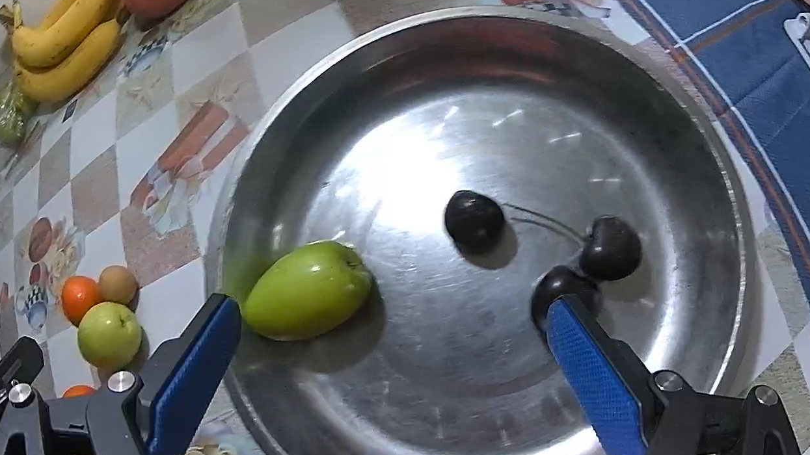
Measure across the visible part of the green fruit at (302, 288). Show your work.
Actual size: about 3.6 cm
Edge pixels: (282, 256), (328, 331)
Apparent size = sqrt((328 - 282)^2 + (331 - 256)^2) = 88 px
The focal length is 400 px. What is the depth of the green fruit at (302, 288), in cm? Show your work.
Distance = focal length * actual size / apparent size = 400 * 3.6 / 88 = 16.4 cm
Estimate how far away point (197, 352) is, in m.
0.081
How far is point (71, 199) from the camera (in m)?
0.258
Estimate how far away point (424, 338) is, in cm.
16.6
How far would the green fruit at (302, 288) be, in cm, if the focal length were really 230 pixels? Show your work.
Distance = focal length * actual size / apparent size = 230 * 3.6 / 88 = 9.4 cm
